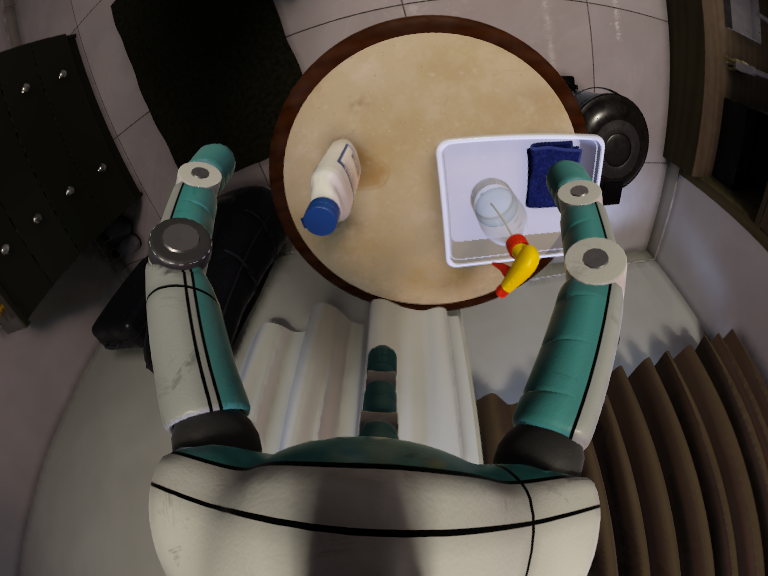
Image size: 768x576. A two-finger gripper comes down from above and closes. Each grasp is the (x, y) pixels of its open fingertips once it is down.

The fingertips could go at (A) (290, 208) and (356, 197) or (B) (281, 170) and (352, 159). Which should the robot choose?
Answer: A

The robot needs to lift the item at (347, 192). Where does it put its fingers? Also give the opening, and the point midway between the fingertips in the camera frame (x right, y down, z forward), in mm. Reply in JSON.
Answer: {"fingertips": [[290, 208], [357, 203]], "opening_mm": 85, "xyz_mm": [-73, -98, 352]}

